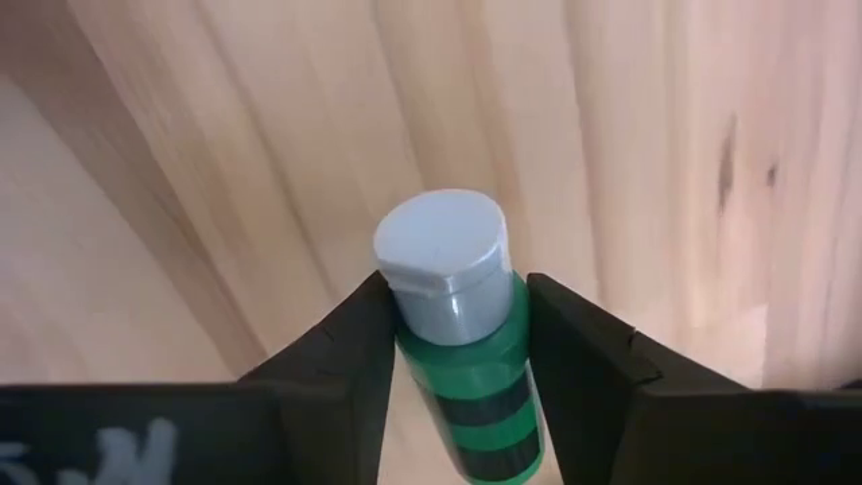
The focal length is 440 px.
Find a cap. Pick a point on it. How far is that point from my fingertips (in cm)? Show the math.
Where the fingertips would meet: at (470, 318), depth ≈ 10.9 cm
Cap: at (441, 244), depth ≈ 8.4 cm
Forward = object depth - fingertip depth = 8.4 - 10.9 = -2.5 cm
Right of the fingertips ≈ -0.8 cm
Down from the fingertips ≈ -1.8 cm
Straight-line distance = √(forward² + right² + down²) = √((-2.5)² + (-0.8)² + (-1.8)²) = 3.2 cm
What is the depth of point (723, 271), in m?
0.164
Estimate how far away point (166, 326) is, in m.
0.126
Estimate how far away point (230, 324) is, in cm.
13.0
